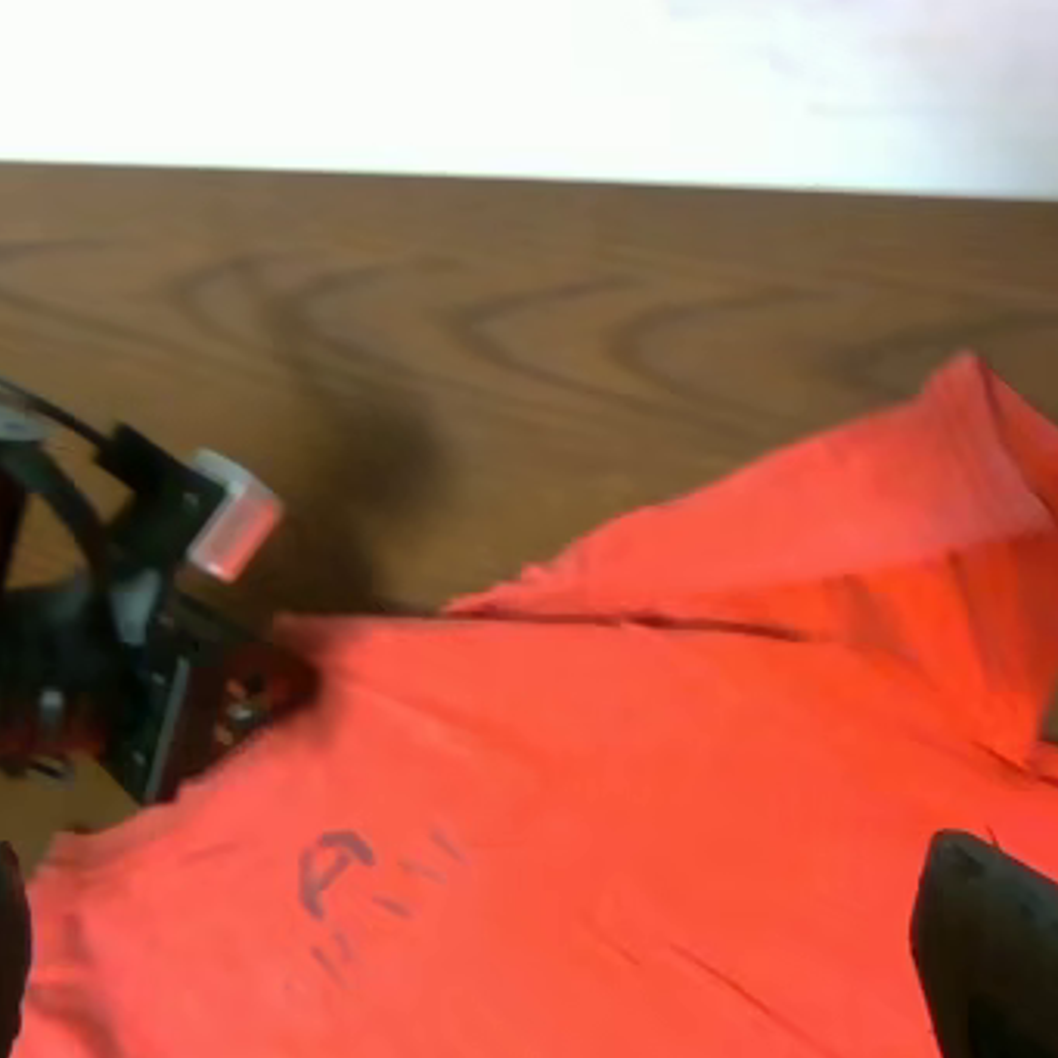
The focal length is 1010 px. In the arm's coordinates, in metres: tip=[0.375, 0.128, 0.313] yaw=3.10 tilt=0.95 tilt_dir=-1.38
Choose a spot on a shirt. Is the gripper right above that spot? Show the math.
Shirt: pixel (529, 892)
Going straight down, the gripper lands at: (734, 1044)
Offset right in the image: about -0.075 m
Offset up in the image: about 0.057 m
Image right, in the arm's axes = (cos(yaw), sin(yaw)) = (cos(3.10), sin(3.10)) = (-0.999, 0.042)
Image up, in the arm's axes = (-sin(yaw), cos(yaw)) = (-0.042, -0.999)
Move = offset right * image right + offset up * image up = -0.075 * (-0.999, 0.042) + 0.057 * (-0.042, -0.999) = (0.073, -0.060) m
Target = tip + move = (0.375, 0.128) + (0.073, -0.060) = (0.448, 0.068) m
Distance to move = sqrt(0.073^2 + (-0.060)^2) = 0.094 m
Lined up (within 0.02 m)? 0.094 >= 0.02, so no
